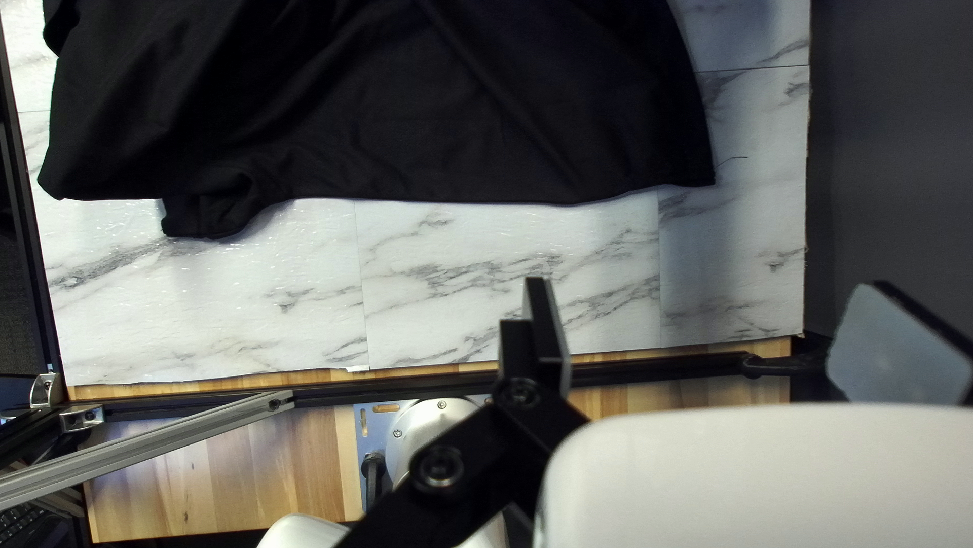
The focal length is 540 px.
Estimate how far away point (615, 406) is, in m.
0.58
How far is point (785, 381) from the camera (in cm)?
59.1
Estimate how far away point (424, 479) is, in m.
0.09
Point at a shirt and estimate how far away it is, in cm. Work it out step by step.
Pixel: (406, 111)
Edges: (50, 119), (705, 119)
Size in the image = 705 - 50 = 655 px
Physical size ≈ 60.9 cm
Depth = focal length · physical size / size in the image = 540 · 60.9 / 655 = 50.2 cm
